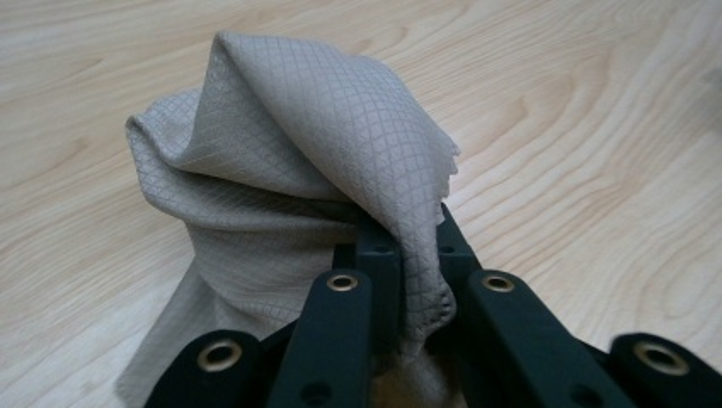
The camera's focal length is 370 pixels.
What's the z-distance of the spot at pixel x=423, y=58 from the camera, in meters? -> The camera sees the spot at pixel x=423, y=58 at a depth of 0.246 meters.
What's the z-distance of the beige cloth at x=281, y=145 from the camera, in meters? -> The camera sees the beige cloth at x=281, y=145 at a depth of 0.097 meters.
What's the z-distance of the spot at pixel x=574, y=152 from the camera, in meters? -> The camera sees the spot at pixel x=574, y=152 at a depth of 0.209 meters.
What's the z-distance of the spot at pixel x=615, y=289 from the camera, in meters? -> The camera sees the spot at pixel x=615, y=289 at a depth of 0.163 meters.
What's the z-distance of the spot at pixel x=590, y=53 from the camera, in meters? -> The camera sees the spot at pixel x=590, y=53 at a depth of 0.267 meters.
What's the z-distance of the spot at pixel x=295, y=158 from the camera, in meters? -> The camera sees the spot at pixel x=295, y=158 at a depth of 0.098 meters.
